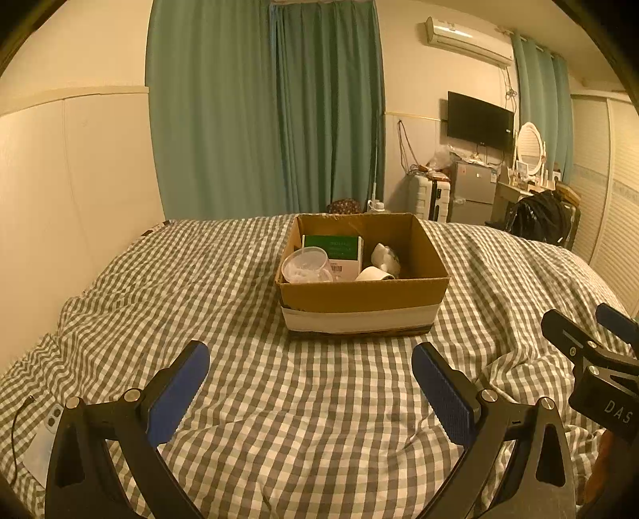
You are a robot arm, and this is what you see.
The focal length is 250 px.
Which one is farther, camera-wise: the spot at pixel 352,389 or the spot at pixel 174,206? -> The spot at pixel 174,206.
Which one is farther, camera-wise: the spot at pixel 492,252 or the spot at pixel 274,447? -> The spot at pixel 492,252.
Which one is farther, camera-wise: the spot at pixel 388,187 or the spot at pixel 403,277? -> The spot at pixel 388,187.
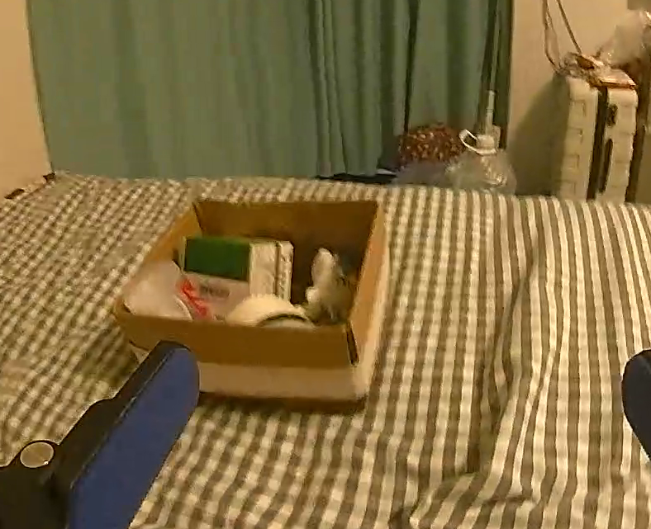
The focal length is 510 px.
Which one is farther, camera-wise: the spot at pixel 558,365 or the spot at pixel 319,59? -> The spot at pixel 319,59.
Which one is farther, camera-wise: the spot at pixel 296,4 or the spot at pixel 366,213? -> The spot at pixel 296,4.
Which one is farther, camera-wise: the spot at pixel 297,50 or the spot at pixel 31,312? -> The spot at pixel 297,50.
